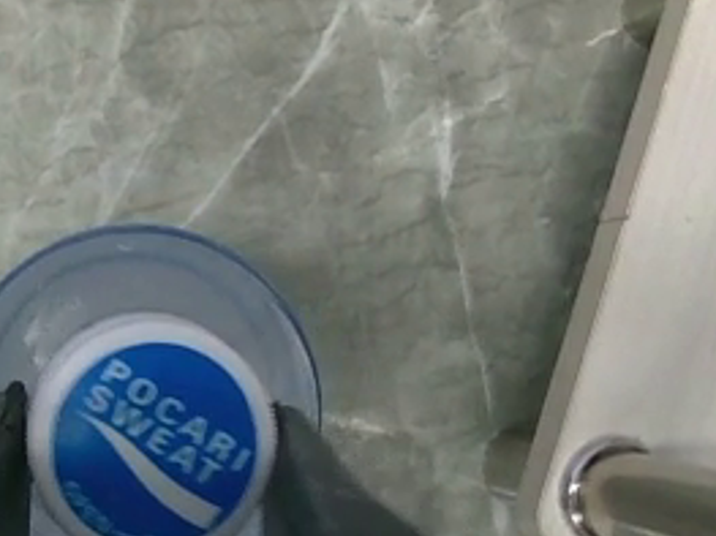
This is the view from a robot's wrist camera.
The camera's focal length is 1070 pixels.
**Question:** camera to the spot at pixel (x=289, y=61) distance pls
Answer in mm. Digits only.
**Answer:** 345

**Question:** Tell me which of the spot at pixel (x=624, y=412) and the spot at pixel (x=499, y=262) sits nearer to the lens.
**Answer:** spot at pixel (x=624, y=412)

**Question:** Does the spot at pixel (x=605, y=450) appear closer to the camera than the spot at pixel (x=499, y=156) in this picture?
**Answer:** yes

**Question:** How far off is the spot at pixel (x=175, y=137) from whoever took this picture, in mm? Digits only.
**Answer:** 333

**Question:** So how far is the spot at pixel (x=426, y=295) from the spot at pixel (x=624, y=412), in mm? Digits only.
**Answer:** 80

**Question:** How far does the spot at pixel (x=426, y=295) lie from the point of view of this shot, in mm? Digits only.
**Answer:** 352

**Question:** How far is the spot at pixel (x=499, y=262) located from the spot at pixel (x=605, y=450), in mm? Digits only.
**Answer:** 86

